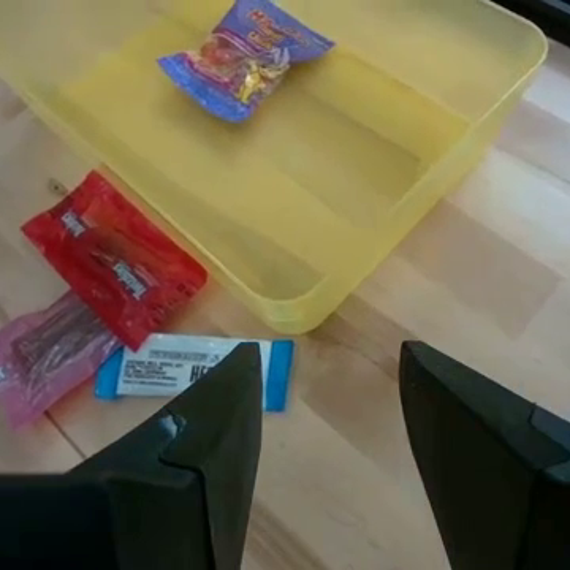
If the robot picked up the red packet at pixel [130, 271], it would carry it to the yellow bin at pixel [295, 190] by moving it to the right in the frame.
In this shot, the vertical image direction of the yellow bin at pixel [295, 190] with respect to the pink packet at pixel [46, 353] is up.
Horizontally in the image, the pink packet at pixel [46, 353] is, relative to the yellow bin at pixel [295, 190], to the left.
